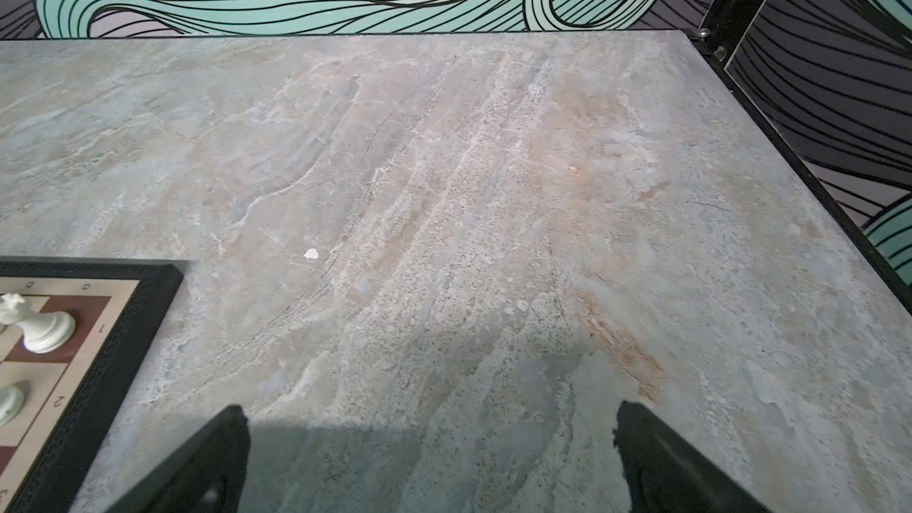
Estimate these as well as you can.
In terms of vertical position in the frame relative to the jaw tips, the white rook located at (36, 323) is further up.
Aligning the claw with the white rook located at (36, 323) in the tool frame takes 6.9 inches left and 1.1 inches down.
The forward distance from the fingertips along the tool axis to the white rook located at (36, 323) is 2.7 inches.
